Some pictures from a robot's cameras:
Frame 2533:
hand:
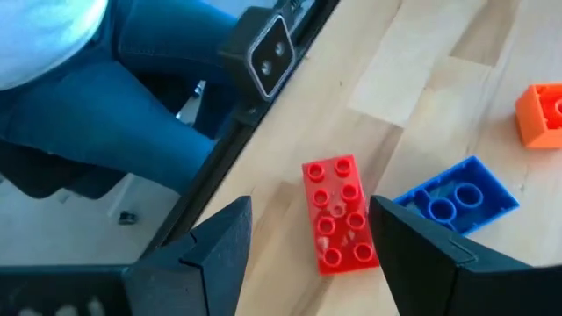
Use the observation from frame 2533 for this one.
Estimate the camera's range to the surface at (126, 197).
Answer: 101.7cm.
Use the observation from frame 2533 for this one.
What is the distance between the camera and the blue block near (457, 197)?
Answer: 14.5cm.
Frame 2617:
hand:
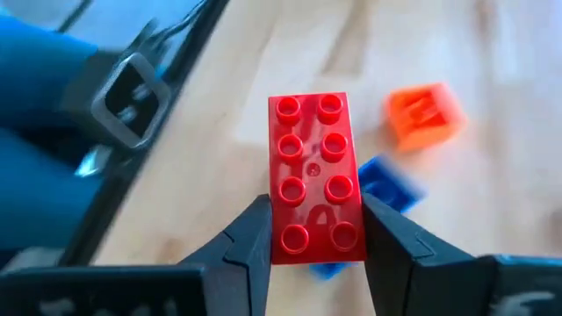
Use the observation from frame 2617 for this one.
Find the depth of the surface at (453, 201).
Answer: 16.0cm.
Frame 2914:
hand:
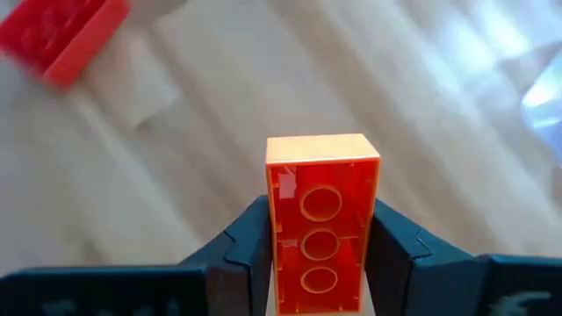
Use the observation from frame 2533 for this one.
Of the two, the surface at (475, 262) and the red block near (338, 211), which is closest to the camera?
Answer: The surface at (475, 262).
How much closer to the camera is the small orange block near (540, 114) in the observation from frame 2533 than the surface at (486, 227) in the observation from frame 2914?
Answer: 6.3cm.
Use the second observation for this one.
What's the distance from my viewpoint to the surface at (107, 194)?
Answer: 18.1cm.
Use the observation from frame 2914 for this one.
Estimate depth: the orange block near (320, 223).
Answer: 8.5cm.
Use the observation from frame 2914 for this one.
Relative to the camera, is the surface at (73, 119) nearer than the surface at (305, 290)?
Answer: Nope.
